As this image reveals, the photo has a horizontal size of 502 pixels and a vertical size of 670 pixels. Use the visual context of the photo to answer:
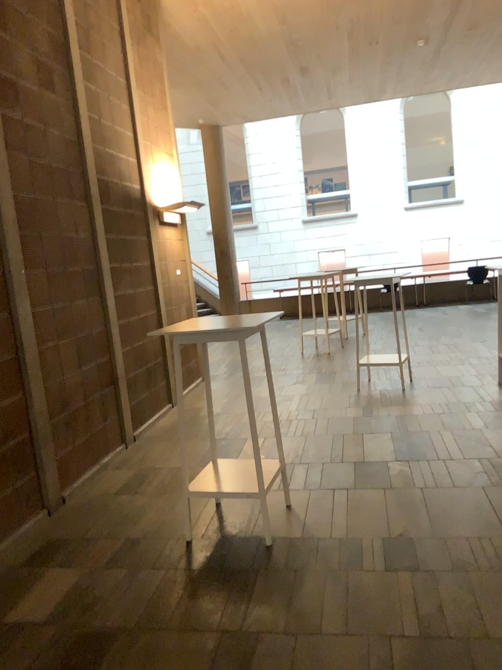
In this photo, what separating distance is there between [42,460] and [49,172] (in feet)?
6.56

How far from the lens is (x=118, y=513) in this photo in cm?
349

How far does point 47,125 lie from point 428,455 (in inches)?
142

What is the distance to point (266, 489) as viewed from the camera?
296 centimetres

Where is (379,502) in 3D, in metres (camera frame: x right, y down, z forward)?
(0.75, 1.00, 3.27)

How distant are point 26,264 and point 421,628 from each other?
295 centimetres

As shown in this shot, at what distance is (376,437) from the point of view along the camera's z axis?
14.3 ft

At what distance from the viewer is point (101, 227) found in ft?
15.4

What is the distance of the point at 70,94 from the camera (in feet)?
14.5

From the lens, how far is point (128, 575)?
9.07 ft

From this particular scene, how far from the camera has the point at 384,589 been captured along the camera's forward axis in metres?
2.44

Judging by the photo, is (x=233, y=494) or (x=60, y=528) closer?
(x=233, y=494)

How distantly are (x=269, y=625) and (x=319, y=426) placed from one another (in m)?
2.57

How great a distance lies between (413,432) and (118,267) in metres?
2.91

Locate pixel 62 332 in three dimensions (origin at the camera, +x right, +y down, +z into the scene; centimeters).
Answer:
(-134, 0, 392)

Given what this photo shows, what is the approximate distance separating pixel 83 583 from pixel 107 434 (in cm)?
184

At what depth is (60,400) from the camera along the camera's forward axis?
3.81m

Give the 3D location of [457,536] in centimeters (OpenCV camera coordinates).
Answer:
(105, 103, 281)

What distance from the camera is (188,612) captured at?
2420mm
